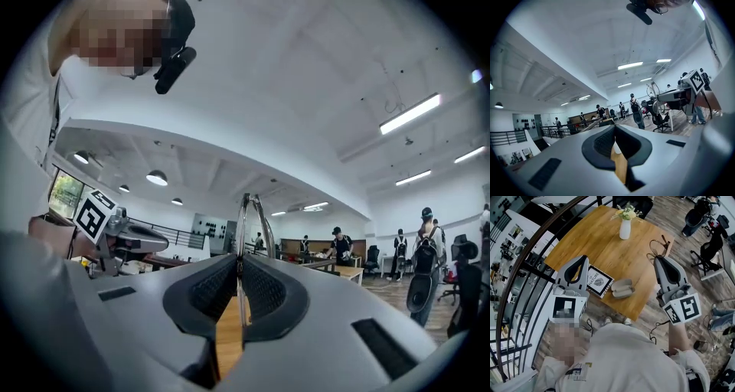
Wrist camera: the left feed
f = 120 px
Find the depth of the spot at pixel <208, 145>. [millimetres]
1161
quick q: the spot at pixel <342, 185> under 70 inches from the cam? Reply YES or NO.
NO
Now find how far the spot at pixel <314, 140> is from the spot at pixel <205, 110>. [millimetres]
2313
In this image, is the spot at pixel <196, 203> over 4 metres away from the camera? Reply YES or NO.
YES
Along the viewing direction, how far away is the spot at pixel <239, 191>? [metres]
5.726
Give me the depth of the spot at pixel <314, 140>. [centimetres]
223.2
